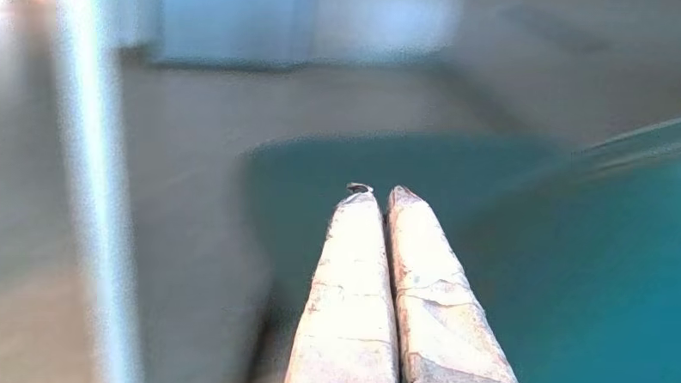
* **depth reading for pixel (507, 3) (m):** 2.28
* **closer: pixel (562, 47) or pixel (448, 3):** pixel (562, 47)
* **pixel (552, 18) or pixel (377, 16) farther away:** pixel (377, 16)
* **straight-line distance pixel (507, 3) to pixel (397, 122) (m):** 0.66
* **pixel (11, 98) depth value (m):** 1.89
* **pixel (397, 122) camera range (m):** 2.21
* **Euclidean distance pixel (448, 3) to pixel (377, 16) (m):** 0.36
